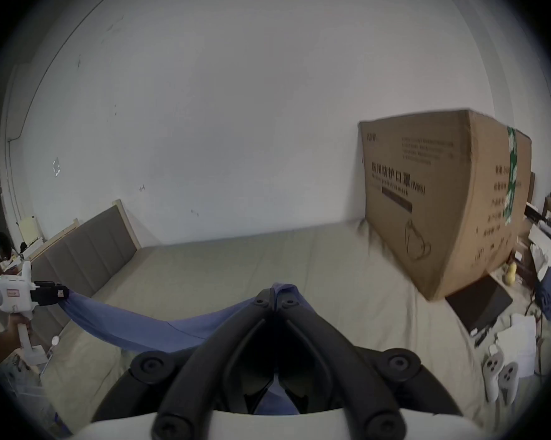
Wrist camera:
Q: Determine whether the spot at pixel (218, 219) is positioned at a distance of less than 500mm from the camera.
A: No
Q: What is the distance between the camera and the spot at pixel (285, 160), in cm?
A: About 85.0cm
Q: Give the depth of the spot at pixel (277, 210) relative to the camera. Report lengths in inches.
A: About 37.8in
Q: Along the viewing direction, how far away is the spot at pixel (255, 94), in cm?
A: About 71.8cm
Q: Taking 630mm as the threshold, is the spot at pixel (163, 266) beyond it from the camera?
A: Yes
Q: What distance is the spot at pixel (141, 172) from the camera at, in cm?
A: About 89.5cm
